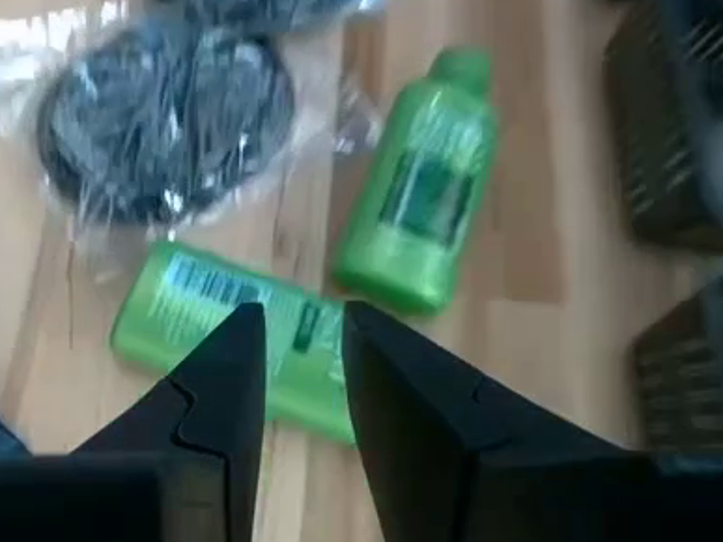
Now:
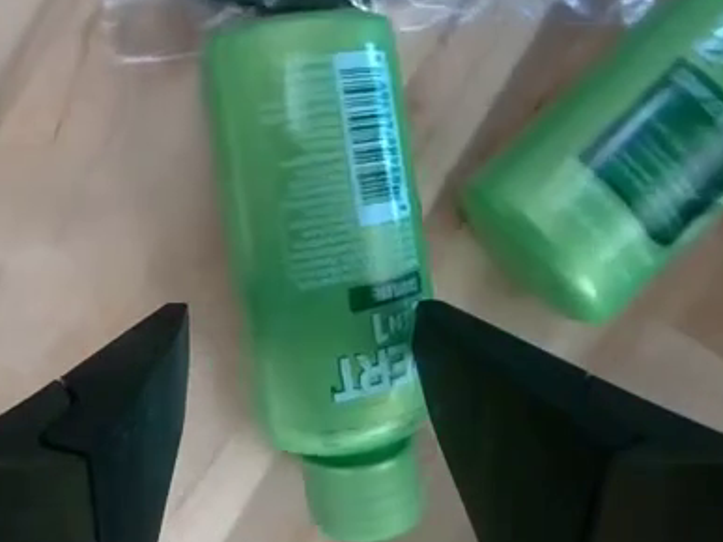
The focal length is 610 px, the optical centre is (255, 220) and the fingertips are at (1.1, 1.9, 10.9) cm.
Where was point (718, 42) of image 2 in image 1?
[419, 136]
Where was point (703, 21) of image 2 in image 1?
[407, 130]
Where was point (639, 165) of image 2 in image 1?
[418, 212]
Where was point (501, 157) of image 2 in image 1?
[343, 243]
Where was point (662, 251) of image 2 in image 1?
[451, 249]
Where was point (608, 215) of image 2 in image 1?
[419, 247]
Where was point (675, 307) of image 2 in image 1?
[497, 286]
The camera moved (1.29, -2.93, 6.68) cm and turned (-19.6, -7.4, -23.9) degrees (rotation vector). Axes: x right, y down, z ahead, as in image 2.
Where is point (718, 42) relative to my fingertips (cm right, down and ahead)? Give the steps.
Same point in image 1: (419, 136)
Lens distortion: small
With the camera's turn undone = (419, 136) rotated by (19.6, 7.4, 23.9) degrees = (596, 7)
Disparity in x = 596 - 718 = -122 px
Pixels from centre = 596 - 255 = 341 px
Depth = (focal length * move right - pixels from centre * move ahead) / disparity = (610 * 1.29 - 341 * 6.68) / (-122) = (786.9 - 2277.88) / (-122) = -1490.98 / (-122) = 12.2 cm
Right of the camera = (x - centre x) * depth / focal length = (718 - 255) * 12.2 / 610 = 9.3 cm
Down from the camera = (y - centre y) * depth / focal length = (42 - 220) * 12.2 / 610 = -3.6 cm
Offset = (right, down, depth) - fingertips = (9.3, -3.6, 12.2) - (1.1, 1.9, 10.9) = (8.2, -5.5, 1.3) cm
Would the fingertips close on that exact spot? no
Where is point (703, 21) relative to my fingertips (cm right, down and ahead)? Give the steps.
Same point in image 1: (407, 130)
Lens distortion: small
With the camera's turn undone = (407, 130) rotated by (19.6, 7.4, 23.9) degrees = (587, -5)
Disparity in x = 587 - 703 = -116 px
Pixels from centre = 587 - 255 = 332 px
Depth = (focal length * move right - pixels from centre * move ahead) / disparity = (610 * 1.29 - 332 * 6.68) / (-116) = (786.9 - 2217.76) / (-116) = -1430.86 / (-116) = 12.3 cm
Right of the camera = (x - centre x) * depth / focal length = (703 - 255) * 12.3 / 610 = 9.0 cm
Down from the camera = (y - centre y) * depth / focal length = (21 - 220) * 12.3 / 610 = -4.0 cm
Offset = (right, down, depth) - fingertips = (9.0, -4.0, 12.3) - (1.1, 1.9, 10.9) = (7.9, -5.9, 1.4) cm
Would the fingertips close on that exact spot? no
